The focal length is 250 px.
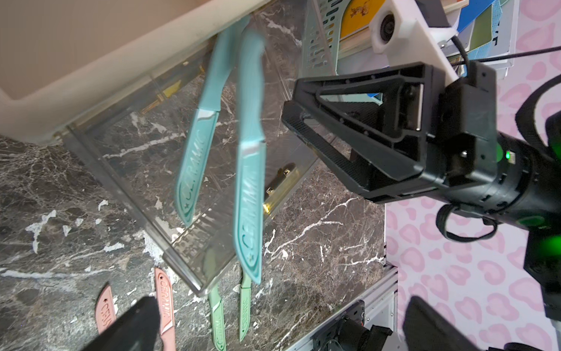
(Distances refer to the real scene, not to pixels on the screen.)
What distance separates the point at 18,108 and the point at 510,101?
0.848 m

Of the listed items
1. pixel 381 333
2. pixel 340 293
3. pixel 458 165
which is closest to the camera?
pixel 458 165

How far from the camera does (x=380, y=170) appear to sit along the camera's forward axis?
160 millimetres

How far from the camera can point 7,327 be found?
252 mm

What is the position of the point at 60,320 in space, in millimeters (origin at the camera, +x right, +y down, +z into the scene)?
(-242, 149, 279)

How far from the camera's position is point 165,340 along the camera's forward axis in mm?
348

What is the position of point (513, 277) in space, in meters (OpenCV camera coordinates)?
(0.583, 0.238, 0.634)

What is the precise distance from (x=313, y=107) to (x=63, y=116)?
115 mm

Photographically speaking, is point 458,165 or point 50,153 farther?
point 50,153

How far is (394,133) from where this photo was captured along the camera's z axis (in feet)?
0.477

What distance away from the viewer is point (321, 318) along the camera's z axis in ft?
1.930

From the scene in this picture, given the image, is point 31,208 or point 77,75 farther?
point 31,208

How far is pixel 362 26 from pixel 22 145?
453 millimetres

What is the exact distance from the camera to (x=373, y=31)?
0.201m

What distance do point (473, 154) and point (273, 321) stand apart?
0.464 m

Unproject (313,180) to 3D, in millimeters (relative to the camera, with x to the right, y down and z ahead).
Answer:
(69, 9, 533)

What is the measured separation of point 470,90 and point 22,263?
0.405 m

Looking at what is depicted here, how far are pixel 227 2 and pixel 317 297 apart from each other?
58.0cm

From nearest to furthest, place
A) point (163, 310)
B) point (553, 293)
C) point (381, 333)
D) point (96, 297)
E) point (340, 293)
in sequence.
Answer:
1. point (553, 293)
2. point (96, 297)
3. point (163, 310)
4. point (381, 333)
5. point (340, 293)

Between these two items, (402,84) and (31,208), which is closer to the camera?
(402,84)

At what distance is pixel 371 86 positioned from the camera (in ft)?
0.512

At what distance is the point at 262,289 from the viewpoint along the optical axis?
0.462m

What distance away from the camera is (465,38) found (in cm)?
39.8
